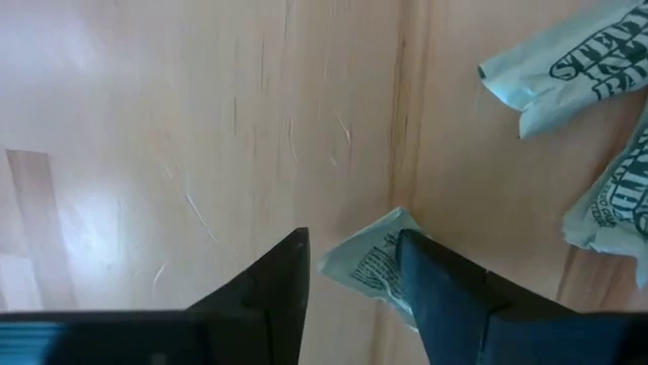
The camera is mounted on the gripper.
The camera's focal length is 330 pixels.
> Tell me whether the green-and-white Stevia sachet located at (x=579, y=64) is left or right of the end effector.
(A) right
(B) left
(A)
